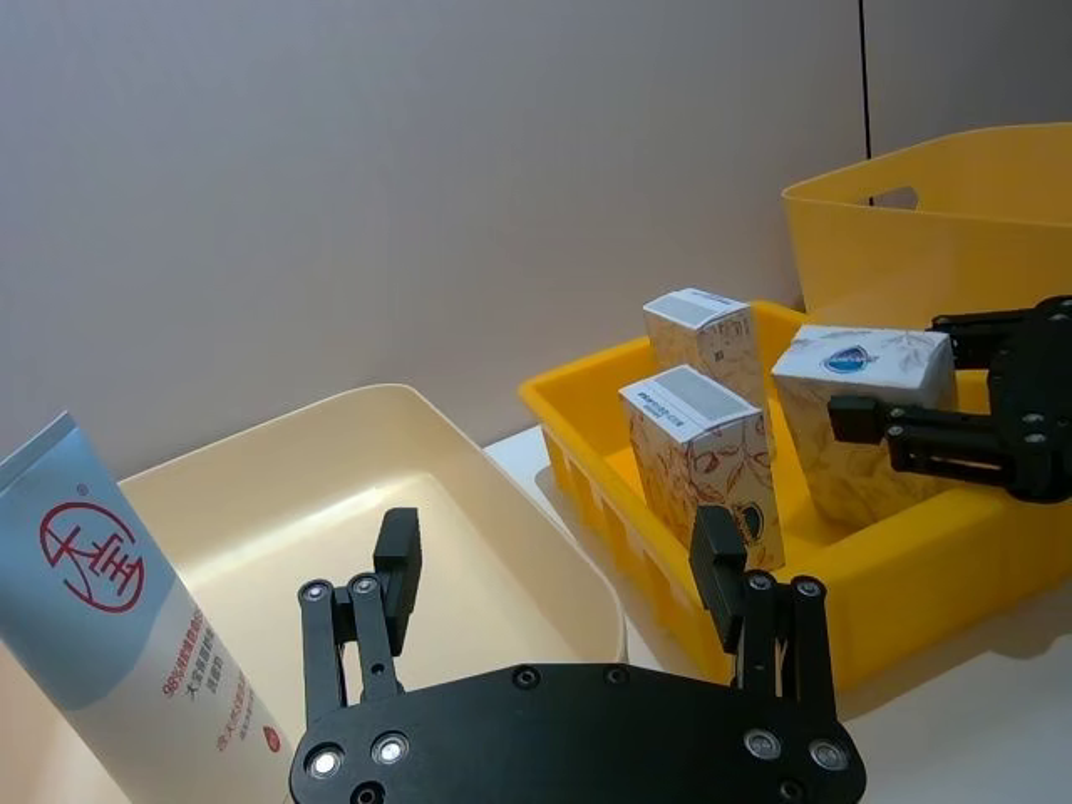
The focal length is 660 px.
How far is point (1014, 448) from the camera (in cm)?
20.8
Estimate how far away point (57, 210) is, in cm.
37.4
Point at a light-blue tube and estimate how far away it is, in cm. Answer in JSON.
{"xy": [134, 654], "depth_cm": 19.9}
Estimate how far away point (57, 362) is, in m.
0.399
